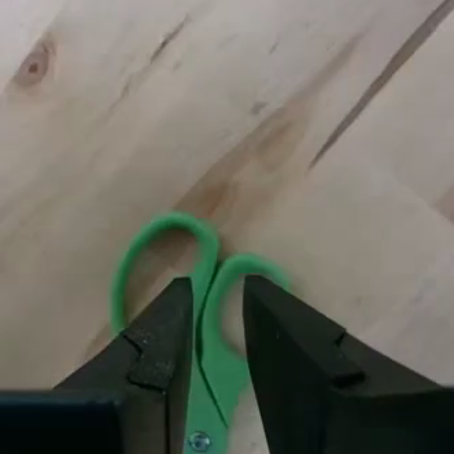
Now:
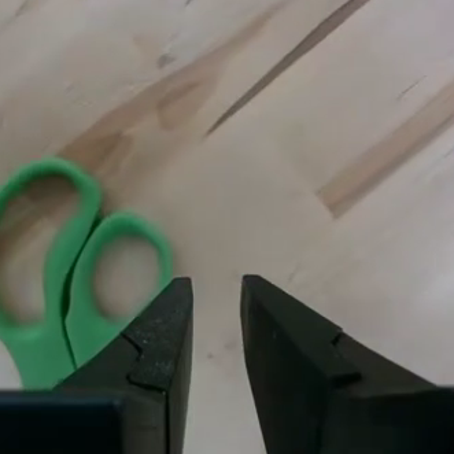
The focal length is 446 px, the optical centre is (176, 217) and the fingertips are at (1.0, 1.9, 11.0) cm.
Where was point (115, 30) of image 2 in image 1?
[210, 92]
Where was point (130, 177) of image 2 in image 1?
[243, 220]
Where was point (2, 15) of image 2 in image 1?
[110, 99]
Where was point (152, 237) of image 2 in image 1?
[272, 273]
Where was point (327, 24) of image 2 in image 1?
[413, 39]
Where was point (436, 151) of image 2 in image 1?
out of view
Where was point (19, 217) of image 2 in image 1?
[147, 270]
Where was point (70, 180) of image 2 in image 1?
[188, 231]
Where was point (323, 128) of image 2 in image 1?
[428, 140]
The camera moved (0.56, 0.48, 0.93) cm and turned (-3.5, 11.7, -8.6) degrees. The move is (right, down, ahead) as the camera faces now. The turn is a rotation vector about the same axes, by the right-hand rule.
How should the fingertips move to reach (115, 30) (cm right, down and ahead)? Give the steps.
Same point in image 1: (210, 92)
Lens distortion: small
With the camera's turn undone = (210, 92) rotated by (3.5, -11.7, 8.6) degrees = (140, 62)
Shift in y = 62 − 30 = 32 px
Pixels from centre = 62 − 217 = -155 px
Depth = (focal length × move down − pixels from centre × move ahead) / shift = (446 × 0.48 − (-155) × 0.93) / 32 = (214.08 − (-144.15)) / 32 = 358.23 / 32 = 11.2 cm
Right of the camera = (x − centre x) × depth / focal length = (115 − 176) × 11.2 / 446 = -1.5 cm
Down from the camera = (y − centre y) × depth / focal length = (30 − 217) × 11.2 / 446 = -4.7 cm
From the fingertips = (right, down, depth) − fingertips = (-1.5, -4.7, 11.2) − (1.0, 1.9, 11.0) = (-2.5, -6.6, 0.2) cm
Between the fingers? no
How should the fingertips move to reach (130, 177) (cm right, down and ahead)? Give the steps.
Same point in image 1: (243, 220)
Lens distortion: small
With the camera's turn undone = (243, 220) rotated by (3.5, -11.7, 8.6) degrees = (153, 196)
Shift in x = 153 − 130 = 23 px
Pixels from centre = 153 − 176 = -23 px
Depth = (focal length × move right − pixels from centre × move ahead) / shift = (446 × 0.56 − (-23) × 0.93) / 23 = (249.76 − (-21.39)) / 23 = 271.15 / 23 = 11.8 cm
Right of the camera = (x − centre x) × depth / focal length = (130 − 176) × 11.8 / 446 = -1.2 cm
Down from the camera = (y − centre y) × depth / focal length = (177 − 217) × 11.8 / 446 = -1.1 cm
From the fingertips = (right, down, depth) − fingertips = (-1.2, -1.1, 11.8) − (1.0, 1.9, 11.0) = (-2.2, -3.0, 0.8) cm
Between the fingers? no
